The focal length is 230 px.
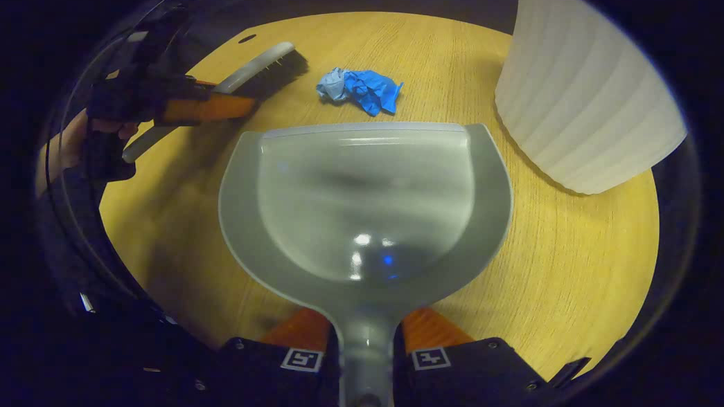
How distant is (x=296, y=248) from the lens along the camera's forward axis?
15.7 centimetres

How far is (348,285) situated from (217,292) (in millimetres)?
135

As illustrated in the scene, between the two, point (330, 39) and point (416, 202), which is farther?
point (330, 39)

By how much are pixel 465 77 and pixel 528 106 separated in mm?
130

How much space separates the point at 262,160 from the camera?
17.8 centimetres

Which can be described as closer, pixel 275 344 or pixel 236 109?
pixel 275 344

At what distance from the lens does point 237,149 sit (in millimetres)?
157

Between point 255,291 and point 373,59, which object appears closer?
point 255,291

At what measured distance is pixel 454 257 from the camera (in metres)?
0.137

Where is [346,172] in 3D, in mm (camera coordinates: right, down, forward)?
(-12, -27, 172)

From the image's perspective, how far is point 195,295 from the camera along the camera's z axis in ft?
0.535

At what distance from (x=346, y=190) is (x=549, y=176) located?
0.189 metres

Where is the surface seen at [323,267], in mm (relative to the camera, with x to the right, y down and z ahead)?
(-27, 52, 151)

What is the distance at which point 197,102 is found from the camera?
0.145 m

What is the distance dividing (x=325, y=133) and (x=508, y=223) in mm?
158

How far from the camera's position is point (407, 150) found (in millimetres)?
170

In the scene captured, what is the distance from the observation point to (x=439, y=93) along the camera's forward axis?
0.207 meters

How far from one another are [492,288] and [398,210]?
0.334ft

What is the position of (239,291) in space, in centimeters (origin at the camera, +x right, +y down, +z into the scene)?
(-11.0, 8.9, 16.2)

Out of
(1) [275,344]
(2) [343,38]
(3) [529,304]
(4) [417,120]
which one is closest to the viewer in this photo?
(1) [275,344]

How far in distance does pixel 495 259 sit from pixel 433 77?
23.6 cm

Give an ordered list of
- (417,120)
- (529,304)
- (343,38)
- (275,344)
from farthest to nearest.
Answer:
(343,38), (417,120), (529,304), (275,344)

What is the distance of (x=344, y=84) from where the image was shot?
19.4 centimetres
